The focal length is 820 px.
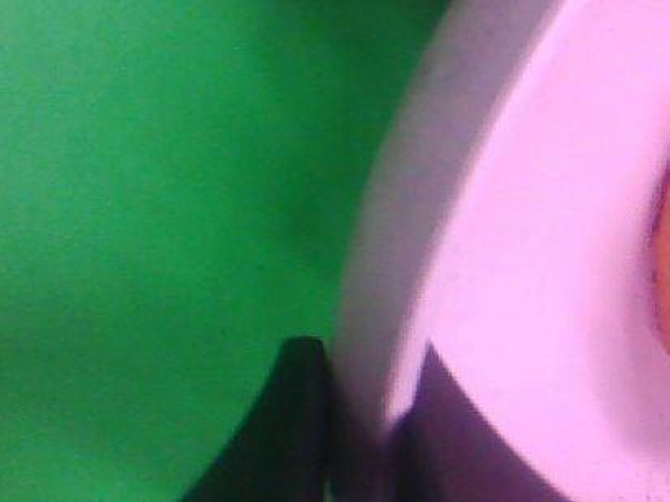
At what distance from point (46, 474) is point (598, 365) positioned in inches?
5.83

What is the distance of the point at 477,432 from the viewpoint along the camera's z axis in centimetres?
9.3

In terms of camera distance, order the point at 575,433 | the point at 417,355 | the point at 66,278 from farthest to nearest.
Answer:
the point at 66,278 > the point at 575,433 > the point at 417,355

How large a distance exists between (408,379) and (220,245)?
13.8cm

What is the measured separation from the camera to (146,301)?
0.712ft

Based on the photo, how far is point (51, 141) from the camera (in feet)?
0.59

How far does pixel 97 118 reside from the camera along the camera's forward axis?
0.18 meters

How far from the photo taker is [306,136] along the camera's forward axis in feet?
0.74

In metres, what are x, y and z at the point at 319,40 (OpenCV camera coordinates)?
(-0.004, -0.056, 0.213)

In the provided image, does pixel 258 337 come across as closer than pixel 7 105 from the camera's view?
No

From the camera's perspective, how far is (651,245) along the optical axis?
154 millimetres

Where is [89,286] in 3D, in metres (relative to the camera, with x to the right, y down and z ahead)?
(-0.060, 0.009, 0.204)

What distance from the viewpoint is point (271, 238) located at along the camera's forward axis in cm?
23.4

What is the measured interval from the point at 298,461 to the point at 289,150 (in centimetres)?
14.7

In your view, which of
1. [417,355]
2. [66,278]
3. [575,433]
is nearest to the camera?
[417,355]

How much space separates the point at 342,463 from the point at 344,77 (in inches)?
5.54

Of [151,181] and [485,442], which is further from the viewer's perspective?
[151,181]

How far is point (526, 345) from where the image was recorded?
137mm

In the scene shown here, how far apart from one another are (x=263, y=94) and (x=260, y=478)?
0.468 ft

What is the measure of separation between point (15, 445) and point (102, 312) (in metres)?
0.04

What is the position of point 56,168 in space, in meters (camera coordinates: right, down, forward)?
(-0.063, -0.019, 0.185)

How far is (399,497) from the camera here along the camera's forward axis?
0.273 feet
